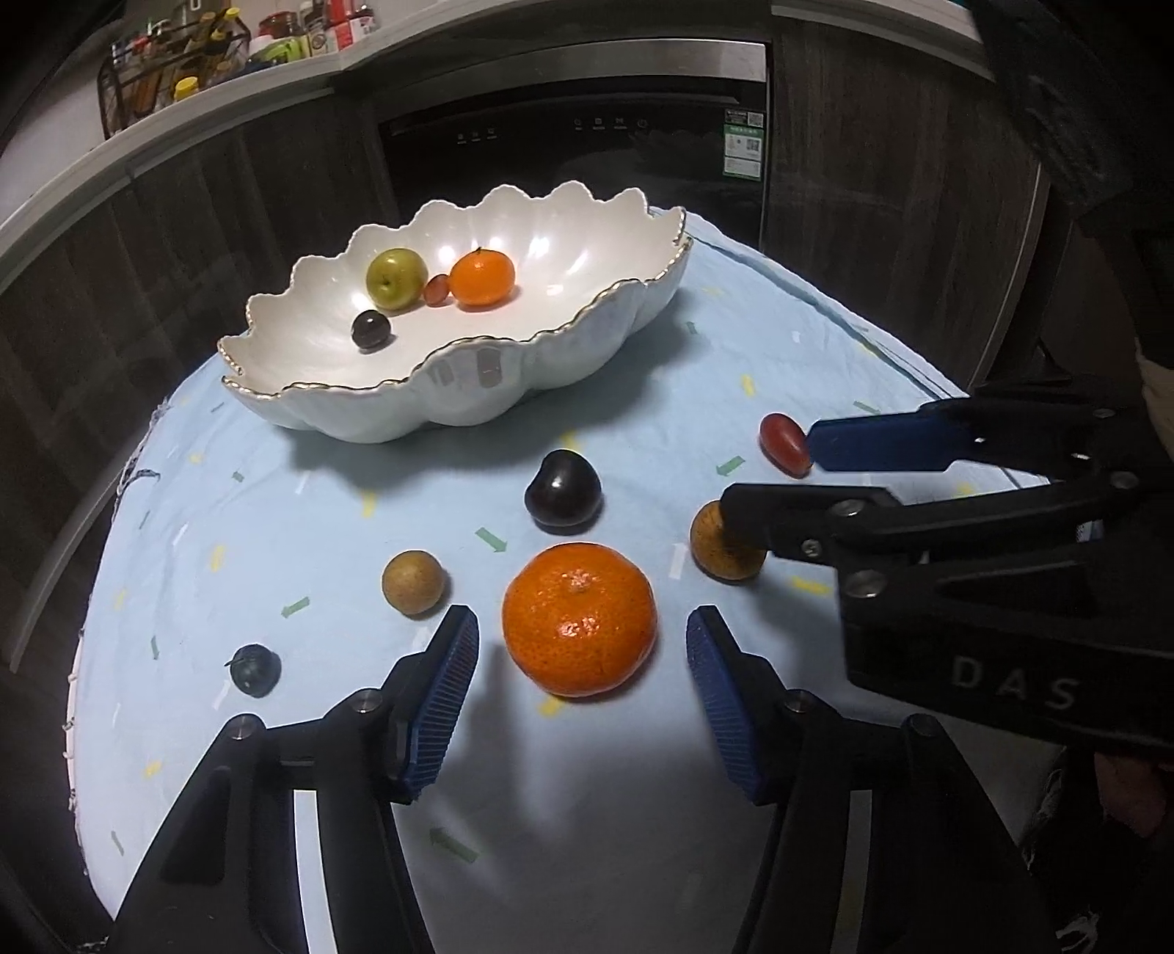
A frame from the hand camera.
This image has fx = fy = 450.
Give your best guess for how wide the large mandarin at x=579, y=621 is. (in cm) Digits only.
4.2

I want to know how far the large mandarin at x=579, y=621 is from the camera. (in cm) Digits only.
11.0

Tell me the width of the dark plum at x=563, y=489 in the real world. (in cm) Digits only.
2.7

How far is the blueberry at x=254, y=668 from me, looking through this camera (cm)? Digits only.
12.8

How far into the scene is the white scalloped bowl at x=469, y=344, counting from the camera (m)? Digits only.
0.134

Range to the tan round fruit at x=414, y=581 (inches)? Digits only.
5.5

